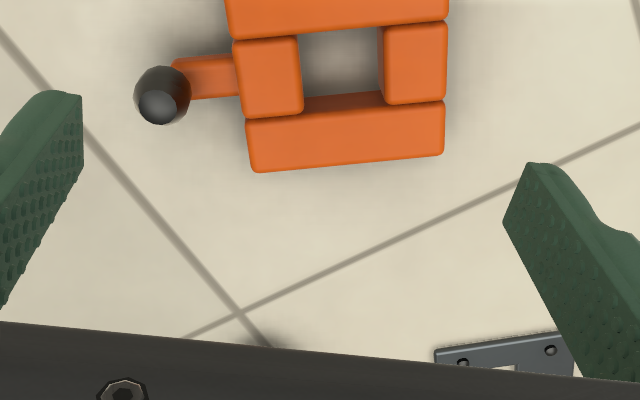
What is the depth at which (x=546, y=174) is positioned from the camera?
0.490 feet

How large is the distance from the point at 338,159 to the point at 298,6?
56 millimetres

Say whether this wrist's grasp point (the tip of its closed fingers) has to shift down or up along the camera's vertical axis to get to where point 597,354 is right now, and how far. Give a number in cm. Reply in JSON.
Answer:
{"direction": "down", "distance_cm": 3.9}

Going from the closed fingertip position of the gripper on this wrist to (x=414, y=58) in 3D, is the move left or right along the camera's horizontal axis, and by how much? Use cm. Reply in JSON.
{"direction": "right", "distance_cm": 3.4}

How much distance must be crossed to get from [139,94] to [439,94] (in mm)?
100

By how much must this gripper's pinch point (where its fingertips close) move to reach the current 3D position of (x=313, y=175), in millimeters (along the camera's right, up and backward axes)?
(0, 1, -91)

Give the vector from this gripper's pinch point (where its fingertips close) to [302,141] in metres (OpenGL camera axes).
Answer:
(-0.003, 0.012, -0.061)

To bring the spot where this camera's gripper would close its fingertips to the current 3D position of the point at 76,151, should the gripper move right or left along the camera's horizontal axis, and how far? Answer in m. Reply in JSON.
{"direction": "left", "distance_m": 0.055}

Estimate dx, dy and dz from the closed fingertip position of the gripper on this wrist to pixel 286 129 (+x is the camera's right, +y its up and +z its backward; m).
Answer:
(-0.009, 0.015, -0.058)

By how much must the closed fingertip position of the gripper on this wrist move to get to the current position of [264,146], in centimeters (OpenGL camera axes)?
(-1.7, 1.0, -6.1)

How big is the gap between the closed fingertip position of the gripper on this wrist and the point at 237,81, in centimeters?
6.3

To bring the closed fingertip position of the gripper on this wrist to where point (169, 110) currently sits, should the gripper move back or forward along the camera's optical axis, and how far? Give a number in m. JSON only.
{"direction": "forward", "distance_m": 0.036}

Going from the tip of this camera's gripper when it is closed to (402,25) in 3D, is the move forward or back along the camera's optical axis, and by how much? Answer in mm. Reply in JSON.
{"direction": "forward", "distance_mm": 43}

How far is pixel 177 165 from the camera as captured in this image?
0.781 ft

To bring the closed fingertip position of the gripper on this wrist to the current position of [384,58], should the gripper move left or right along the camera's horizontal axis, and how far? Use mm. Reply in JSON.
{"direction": "right", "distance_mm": 24}

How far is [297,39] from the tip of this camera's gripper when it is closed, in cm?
6.5

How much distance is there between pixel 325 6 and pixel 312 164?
0.057 m

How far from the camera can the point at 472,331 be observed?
0.295m

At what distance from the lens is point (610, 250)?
0.400 feet

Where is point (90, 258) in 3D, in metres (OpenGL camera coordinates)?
(-0.100, -0.025, -0.259)
